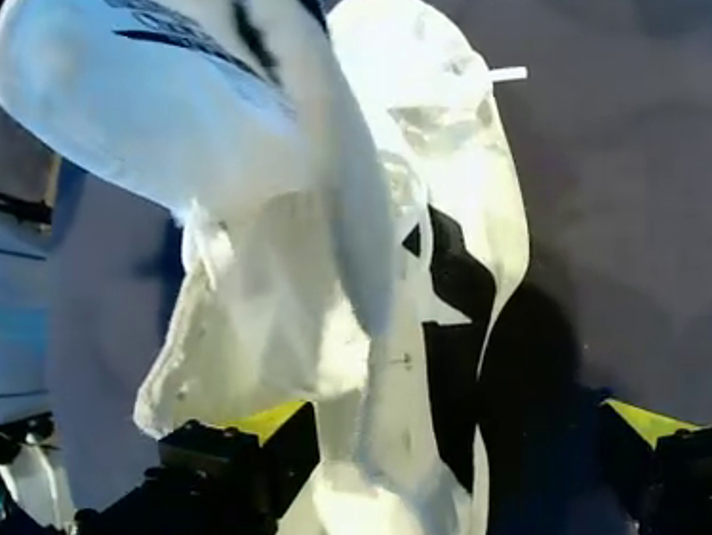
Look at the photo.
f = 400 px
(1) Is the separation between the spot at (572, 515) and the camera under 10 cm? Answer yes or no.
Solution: no
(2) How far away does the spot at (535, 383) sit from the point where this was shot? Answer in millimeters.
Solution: Around 160 mm.
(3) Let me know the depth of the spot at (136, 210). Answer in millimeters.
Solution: The depth is 258 mm.
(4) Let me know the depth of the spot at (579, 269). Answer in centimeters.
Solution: Depth: 15.8 cm.
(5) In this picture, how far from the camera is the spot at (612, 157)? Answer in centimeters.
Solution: Looks like 15.7 cm.
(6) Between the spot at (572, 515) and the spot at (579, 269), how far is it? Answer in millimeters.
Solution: Around 122 mm.
